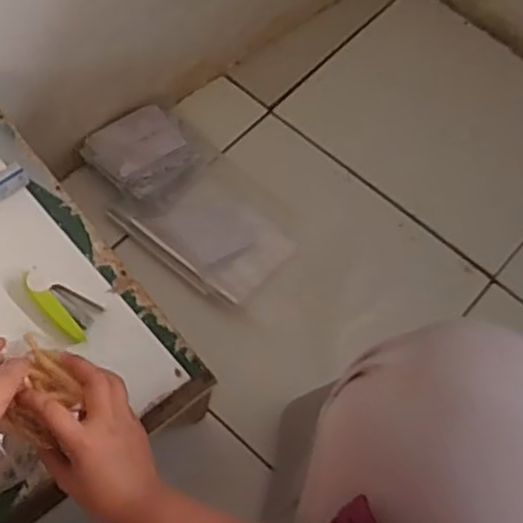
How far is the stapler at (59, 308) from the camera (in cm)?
67.6
